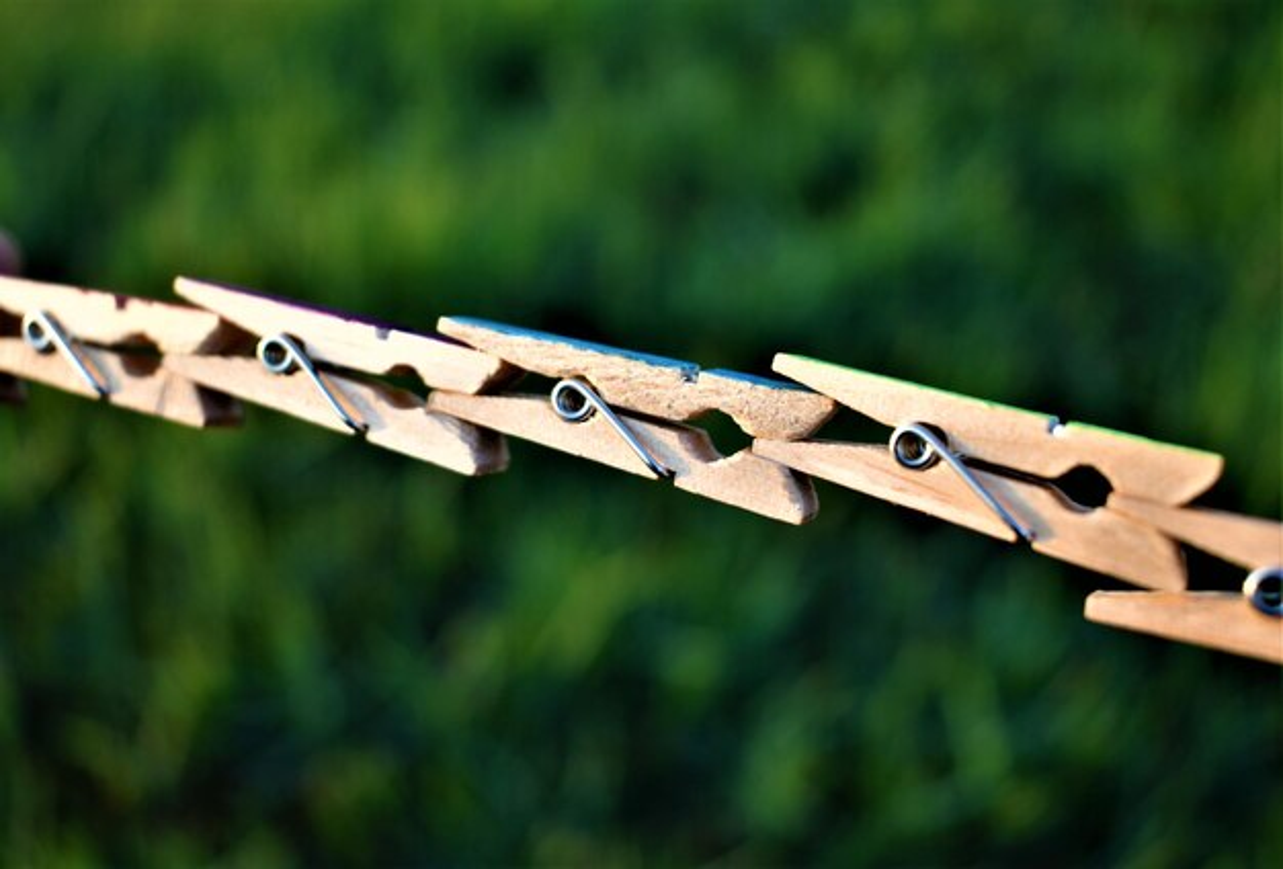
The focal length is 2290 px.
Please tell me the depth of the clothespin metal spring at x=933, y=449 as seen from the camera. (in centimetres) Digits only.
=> 23.9
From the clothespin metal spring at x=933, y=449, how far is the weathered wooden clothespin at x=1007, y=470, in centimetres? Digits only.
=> 0.9
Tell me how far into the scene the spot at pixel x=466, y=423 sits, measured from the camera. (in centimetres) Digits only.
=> 27.2
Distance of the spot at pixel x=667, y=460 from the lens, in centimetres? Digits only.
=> 25.7
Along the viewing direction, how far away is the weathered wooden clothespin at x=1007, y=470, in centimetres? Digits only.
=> 24.1
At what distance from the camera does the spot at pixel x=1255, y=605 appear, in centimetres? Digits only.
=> 22.8
